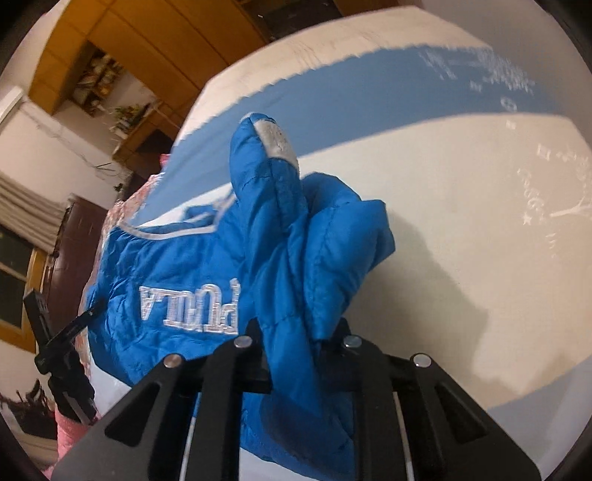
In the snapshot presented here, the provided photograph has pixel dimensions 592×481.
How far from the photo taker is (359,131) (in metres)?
0.286

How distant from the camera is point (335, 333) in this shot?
0.275 ft

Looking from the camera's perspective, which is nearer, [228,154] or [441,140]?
[441,140]

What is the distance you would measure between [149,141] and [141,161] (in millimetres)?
328

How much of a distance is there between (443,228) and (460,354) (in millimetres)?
121

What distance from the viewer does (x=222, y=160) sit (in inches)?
16.07

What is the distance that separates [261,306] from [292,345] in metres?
0.018

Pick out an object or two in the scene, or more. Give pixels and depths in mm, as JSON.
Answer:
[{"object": "grey cuff", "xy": [276, 142], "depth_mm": 102}]

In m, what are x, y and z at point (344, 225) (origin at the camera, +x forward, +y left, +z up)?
(0.091, -0.019, 0.006)

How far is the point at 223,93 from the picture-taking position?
605 mm

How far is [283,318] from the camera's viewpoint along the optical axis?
0.257 ft

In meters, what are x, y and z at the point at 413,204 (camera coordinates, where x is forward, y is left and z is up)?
(0.217, -0.122, 0.038)

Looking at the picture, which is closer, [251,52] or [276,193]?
[276,193]

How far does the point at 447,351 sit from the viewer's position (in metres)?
0.151

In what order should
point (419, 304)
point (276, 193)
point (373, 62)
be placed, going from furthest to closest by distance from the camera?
point (373, 62) > point (419, 304) > point (276, 193)

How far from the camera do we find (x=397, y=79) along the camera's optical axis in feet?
0.979

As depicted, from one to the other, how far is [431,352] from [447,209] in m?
0.140

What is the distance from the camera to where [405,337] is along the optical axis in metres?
0.174
